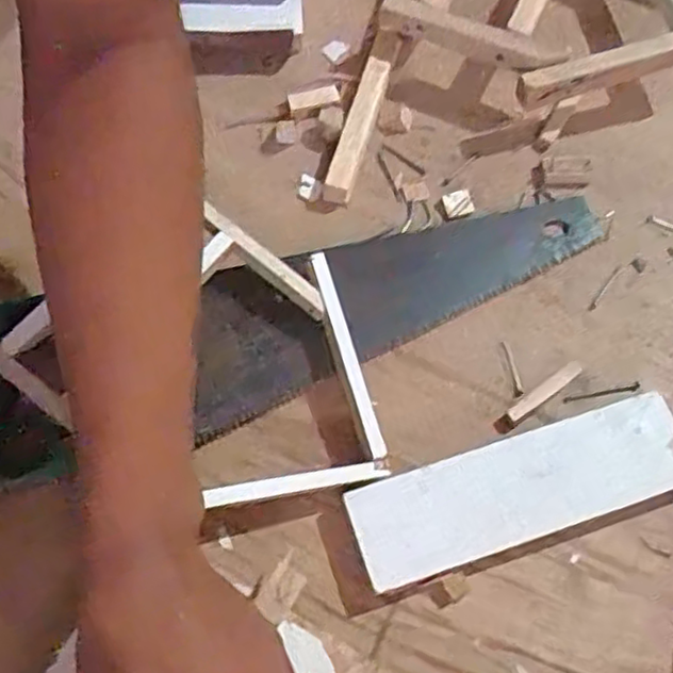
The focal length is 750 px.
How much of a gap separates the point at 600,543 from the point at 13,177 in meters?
0.457

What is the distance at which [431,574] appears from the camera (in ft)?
1.356

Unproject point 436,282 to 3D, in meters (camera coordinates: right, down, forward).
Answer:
(0.067, -0.036, 0.501)

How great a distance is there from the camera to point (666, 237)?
1.680 ft

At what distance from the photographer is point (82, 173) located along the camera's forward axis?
0.348 m

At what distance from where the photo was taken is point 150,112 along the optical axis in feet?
1.129

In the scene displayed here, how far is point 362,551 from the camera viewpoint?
1.331 ft

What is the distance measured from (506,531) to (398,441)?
8.1 cm

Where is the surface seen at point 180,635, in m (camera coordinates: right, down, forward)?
(-0.070, 0.134, 0.337)

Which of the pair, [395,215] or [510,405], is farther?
[395,215]

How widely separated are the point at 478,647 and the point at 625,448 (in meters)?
0.145

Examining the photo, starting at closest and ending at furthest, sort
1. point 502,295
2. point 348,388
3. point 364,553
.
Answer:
1. point 364,553
2. point 348,388
3. point 502,295

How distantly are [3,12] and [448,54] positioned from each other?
327 mm

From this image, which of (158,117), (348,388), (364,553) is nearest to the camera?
(158,117)

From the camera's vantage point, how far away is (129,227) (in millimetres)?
349

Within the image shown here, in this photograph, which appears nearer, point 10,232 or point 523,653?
point 523,653

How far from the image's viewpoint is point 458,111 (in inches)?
22.42

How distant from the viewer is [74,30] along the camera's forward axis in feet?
1.107

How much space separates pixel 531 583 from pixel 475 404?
4.34 inches

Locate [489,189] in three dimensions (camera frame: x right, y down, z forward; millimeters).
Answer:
(108, -104, 530)

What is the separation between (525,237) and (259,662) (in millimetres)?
323

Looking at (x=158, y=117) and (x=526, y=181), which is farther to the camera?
(x=526, y=181)

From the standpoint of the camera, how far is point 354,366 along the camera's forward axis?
446 millimetres
